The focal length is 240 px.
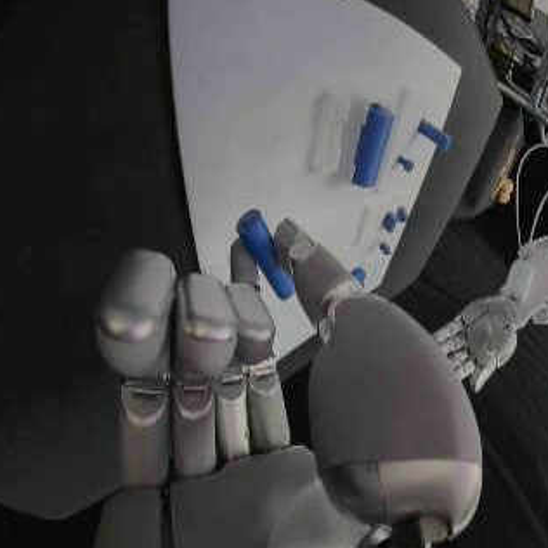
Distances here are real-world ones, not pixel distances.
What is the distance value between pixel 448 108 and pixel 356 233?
0.233 metres

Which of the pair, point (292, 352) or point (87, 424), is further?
point (292, 352)

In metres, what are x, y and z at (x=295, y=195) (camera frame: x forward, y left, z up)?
(0.216, -0.020, 0.060)

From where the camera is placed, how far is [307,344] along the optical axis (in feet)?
1.472

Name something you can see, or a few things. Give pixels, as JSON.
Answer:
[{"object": "peg", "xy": [264, 252]}]

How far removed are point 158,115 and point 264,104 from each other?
7.1 centimetres

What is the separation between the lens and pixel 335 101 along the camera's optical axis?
0.178 meters

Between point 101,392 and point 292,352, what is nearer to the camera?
point 101,392

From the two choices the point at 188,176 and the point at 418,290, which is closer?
the point at 188,176

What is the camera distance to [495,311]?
24.9cm

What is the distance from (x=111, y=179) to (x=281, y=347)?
31.6 centimetres

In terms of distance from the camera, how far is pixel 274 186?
0.647 feet

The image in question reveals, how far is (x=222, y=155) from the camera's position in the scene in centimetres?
15.5

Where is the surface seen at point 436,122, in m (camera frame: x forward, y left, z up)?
(0.279, -0.238, 0.193)

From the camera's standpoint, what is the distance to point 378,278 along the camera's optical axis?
0.493 metres

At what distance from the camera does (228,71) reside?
12.5 centimetres

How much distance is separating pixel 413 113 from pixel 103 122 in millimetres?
311

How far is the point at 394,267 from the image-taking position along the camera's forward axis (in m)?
0.538
